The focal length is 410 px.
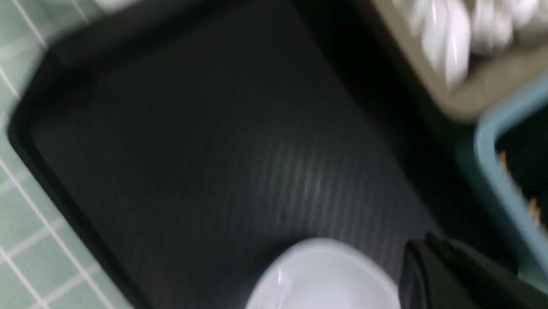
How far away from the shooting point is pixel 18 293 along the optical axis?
329 mm

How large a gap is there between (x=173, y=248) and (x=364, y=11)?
0.869 feet

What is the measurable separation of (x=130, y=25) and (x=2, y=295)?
23.4cm

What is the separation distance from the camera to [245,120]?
366 mm

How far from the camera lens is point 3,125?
1.104 feet

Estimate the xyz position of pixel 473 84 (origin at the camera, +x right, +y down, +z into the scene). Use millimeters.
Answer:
(158, -55, 328)

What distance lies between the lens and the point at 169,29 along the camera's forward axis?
0.353 meters

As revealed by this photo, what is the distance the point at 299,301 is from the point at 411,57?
21.9 centimetres

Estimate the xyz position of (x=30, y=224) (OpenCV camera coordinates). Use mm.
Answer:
(-194, 56, 334)

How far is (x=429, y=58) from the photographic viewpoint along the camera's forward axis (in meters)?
0.306

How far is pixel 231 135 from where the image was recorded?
0.362 m

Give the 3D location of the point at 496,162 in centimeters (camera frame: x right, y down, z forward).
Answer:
(17.3, 0.6, 32.1)

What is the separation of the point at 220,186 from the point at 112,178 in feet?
0.289

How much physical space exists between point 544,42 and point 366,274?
0.791 feet

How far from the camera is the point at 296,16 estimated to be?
1.246 ft

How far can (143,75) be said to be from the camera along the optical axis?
13.93 inches

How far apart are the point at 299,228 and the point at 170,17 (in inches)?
8.20

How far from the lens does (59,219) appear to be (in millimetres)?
338
